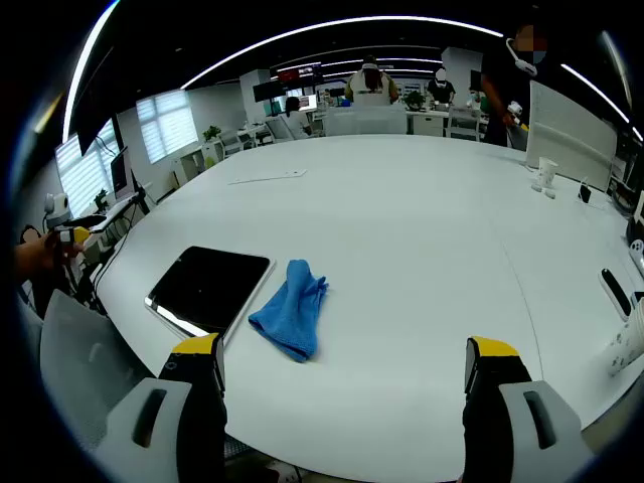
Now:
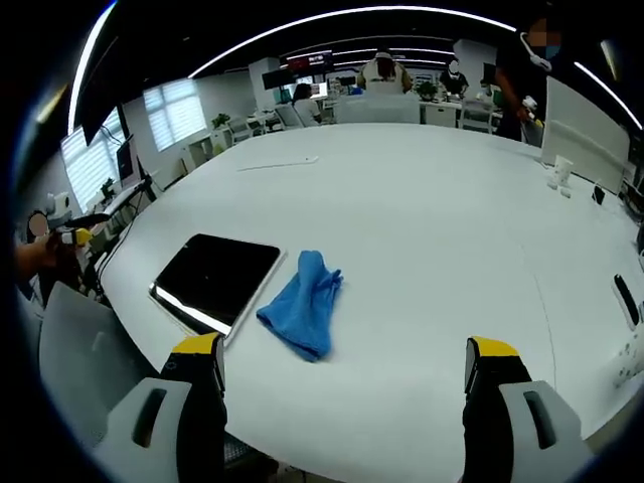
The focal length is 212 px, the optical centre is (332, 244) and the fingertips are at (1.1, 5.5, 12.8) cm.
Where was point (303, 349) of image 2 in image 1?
[292, 350]
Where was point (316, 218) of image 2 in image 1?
[304, 229]
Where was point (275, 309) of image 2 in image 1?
[265, 313]
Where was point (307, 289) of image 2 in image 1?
[294, 295]
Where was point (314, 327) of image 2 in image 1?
[301, 329]
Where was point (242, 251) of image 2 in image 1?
[234, 262]
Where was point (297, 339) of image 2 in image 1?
[286, 340]
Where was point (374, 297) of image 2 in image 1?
[359, 301]
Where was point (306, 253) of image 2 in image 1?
[294, 262]
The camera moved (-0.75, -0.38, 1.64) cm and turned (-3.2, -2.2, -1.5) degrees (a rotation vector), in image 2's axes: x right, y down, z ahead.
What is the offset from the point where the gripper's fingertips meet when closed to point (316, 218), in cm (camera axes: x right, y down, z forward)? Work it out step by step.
Same point in image 1: (304, 229)
Lens distortion: small
With the camera's turn undone = (304, 229) rotated by (3.2, 2.2, 1.5) degrees = (313, 217)
Parallax in x = 313 - 316 = -3 px, too small to triangulate
Estimated depth ≈ 34.1 cm
Right of the camera = (x - centre x) · depth / focal length = (316 - 332) · 34.1 / 212 = -2.6 cm
Down from the camera = (y - centre y) · depth / focal length = (218 - 244) · 34.1 / 212 = -4.2 cm
From the fingertips = (right, down, depth) - fingertips = (-2.6, -4.2, 34.1) - (1.1, 5.5, 12.8) = (-3.7, -9.7, 21.3) cm
Is that point where the fingertips would close? no
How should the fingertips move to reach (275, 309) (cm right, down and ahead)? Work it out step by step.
Same point in image 1: (265, 313)
Lens distortion: too large to triangulate
Estimated depth ≈ 20.5 cm
Right of the camera ≈ -5.9 cm
Down from the camera ≈ 6.7 cm
From the fingertips = (right, down, depth) - fingertips = (-5.9, 6.7, 20.5) - (1.1, 5.5, 12.8) = (-7.0, 1.2, 7.7) cm
Is that point where the fingertips would close? no
